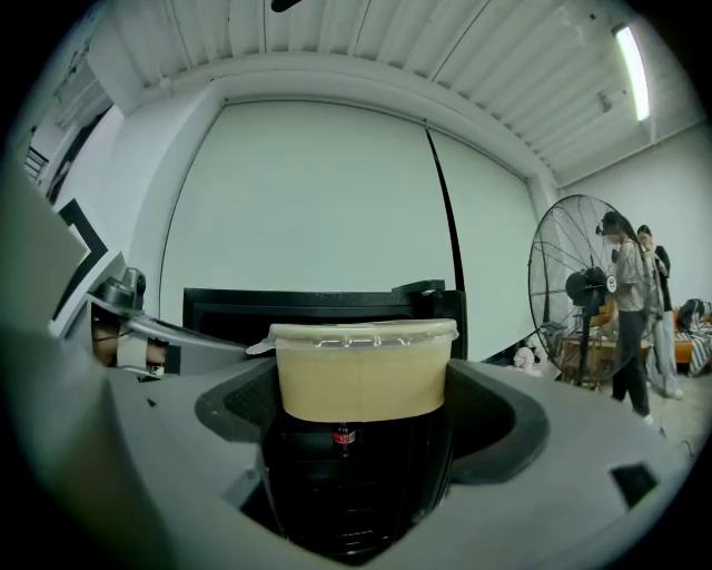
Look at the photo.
<question>The surface at (388, 187) and the surface at (256, 297): distance? Give it in centimetres.</question>
<answer>Approximately 102.8cm.</answer>
<question>From the surface at (326, 140), how far is the surface at (392, 259)? Give it in centimetres.</question>
<answer>Approximately 91.6cm.</answer>
<question>In three-dimensional space, how far apart are the surface at (456, 255) and the surface at (325, 296)? Give it in centimetres.</question>
<answer>Approximately 102.8cm.</answer>
